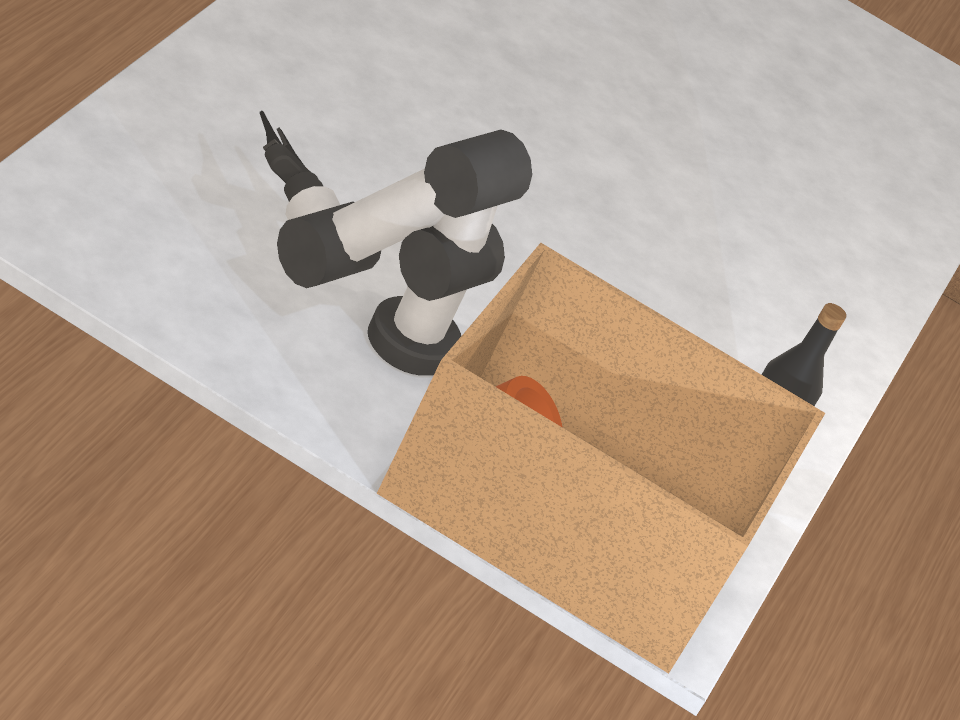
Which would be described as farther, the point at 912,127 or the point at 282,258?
the point at 912,127

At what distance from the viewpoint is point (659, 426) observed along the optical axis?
3.215 m

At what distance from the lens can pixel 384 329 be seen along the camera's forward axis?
3.234m

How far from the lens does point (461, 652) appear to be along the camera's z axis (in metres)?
4.226

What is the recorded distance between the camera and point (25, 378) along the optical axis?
14.189 ft

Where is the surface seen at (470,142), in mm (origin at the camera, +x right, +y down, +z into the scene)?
(-11, -258, 3096)

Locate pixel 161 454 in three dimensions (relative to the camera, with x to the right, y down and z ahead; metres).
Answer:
(-0.526, 0.156, 4.310)

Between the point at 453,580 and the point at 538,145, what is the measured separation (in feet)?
3.028

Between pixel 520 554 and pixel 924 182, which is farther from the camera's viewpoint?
pixel 924 182

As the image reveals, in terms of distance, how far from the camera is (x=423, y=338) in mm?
3236

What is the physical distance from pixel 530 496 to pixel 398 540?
141.5 centimetres

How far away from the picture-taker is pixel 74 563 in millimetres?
4060

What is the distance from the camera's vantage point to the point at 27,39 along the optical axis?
5018mm

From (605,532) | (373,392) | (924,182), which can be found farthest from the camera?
(924,182)

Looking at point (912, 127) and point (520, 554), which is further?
point (912, 127)

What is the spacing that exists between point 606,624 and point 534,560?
4.40 inches

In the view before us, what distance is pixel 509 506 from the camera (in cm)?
299.1

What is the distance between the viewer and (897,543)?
4854 mm

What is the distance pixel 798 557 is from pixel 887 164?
946 mm

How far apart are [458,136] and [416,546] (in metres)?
0.945

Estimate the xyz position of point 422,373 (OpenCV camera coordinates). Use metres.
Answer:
(-0.072, 0.017, 3.243)

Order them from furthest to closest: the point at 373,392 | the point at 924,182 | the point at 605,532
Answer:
the point at 924,182 > the point at 373,392 > the point at 605,532

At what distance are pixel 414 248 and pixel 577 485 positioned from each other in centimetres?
40.6
